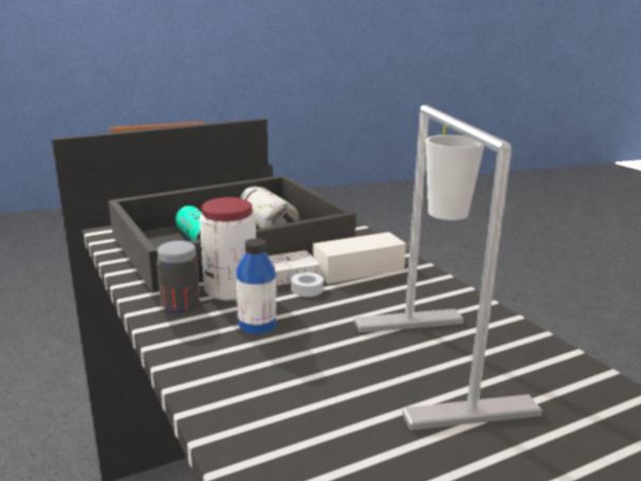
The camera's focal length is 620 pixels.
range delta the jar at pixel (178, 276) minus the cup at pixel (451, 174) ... 212 mm
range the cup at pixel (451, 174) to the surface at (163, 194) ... 733 mm
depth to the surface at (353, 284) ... 1066 mm
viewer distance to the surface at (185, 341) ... 883 mm
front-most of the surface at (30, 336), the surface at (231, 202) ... the surface at (231, 202)
